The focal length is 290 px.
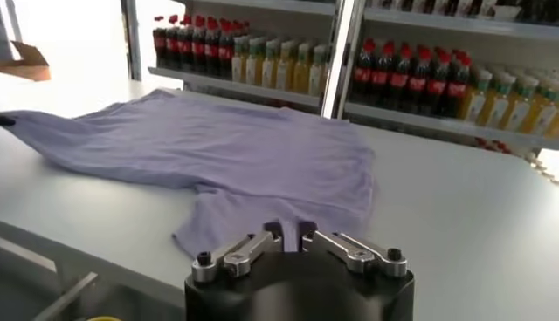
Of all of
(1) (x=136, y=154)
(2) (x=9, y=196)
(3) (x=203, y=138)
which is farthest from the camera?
(3) (x=203, y=138)

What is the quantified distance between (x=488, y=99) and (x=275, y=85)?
826 millimetres

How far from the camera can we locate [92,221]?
0.331 metres

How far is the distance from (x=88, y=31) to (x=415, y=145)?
250.2 centimetres

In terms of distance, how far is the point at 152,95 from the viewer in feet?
2.465

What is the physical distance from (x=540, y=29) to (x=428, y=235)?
1.000 m

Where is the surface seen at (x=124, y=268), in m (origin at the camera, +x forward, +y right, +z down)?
(0.280, -0.154, 0.101)

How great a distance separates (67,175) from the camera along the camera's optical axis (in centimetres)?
40.6

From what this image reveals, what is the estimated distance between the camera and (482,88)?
103.9 centimetres

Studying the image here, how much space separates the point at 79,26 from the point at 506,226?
278.9cm

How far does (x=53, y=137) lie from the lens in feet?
1.512

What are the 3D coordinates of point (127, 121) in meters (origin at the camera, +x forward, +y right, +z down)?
(0.591, -0.318, -0.087)

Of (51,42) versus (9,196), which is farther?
(51,42)

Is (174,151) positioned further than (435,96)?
No

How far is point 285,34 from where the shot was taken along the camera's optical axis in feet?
4.752

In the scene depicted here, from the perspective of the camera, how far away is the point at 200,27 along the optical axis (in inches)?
52.73

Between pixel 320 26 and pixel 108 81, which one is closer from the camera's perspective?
pixel 108 81

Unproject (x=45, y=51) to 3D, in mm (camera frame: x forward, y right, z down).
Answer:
(2401, -1979, -943)

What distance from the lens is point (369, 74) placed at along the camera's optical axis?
3.751 feet

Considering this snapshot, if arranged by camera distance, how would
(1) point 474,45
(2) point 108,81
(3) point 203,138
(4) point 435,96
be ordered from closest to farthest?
(3) point 203,138, (2) point 108,81, (4) point 435,96, (1) point 474,45

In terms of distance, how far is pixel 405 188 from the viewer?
473 millimetres

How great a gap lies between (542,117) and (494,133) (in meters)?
0.144

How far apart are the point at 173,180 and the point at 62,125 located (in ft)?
0.798
